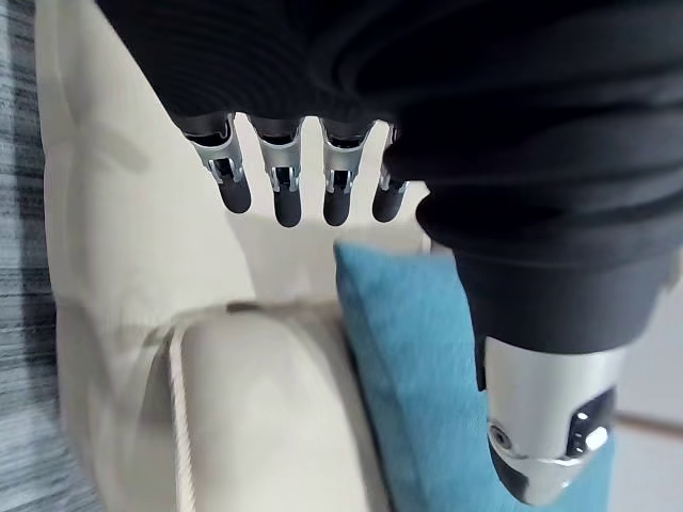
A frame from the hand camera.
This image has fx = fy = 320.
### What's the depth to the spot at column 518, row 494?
8.6 cm

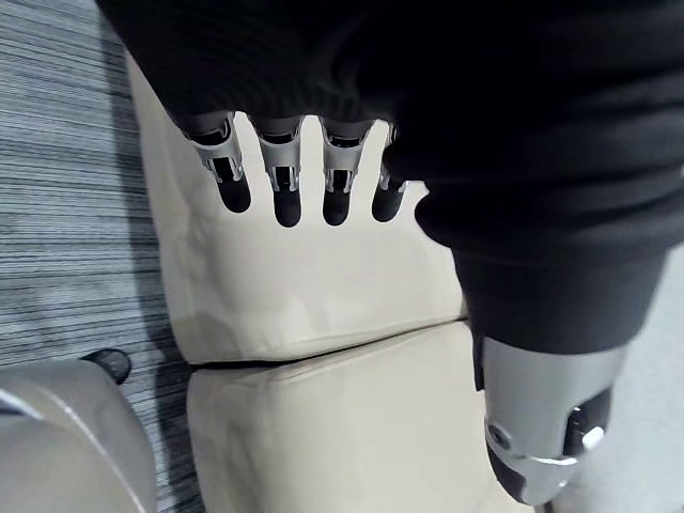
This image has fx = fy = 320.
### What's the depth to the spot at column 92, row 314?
50.9 cm

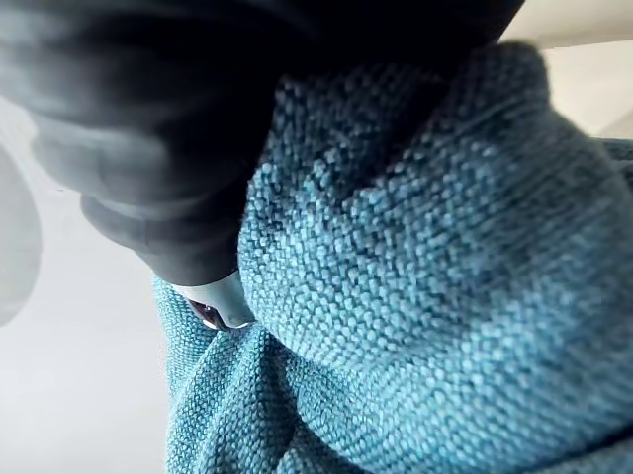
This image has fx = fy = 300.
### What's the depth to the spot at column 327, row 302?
6.1 cm

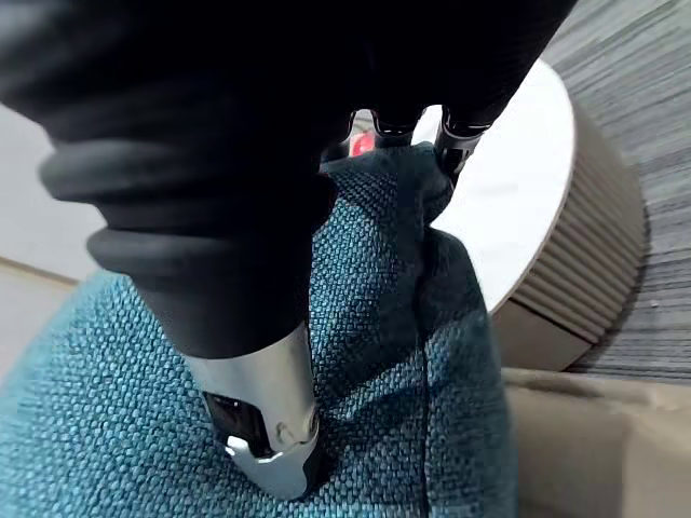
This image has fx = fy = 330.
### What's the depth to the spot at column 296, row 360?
6.9 cm

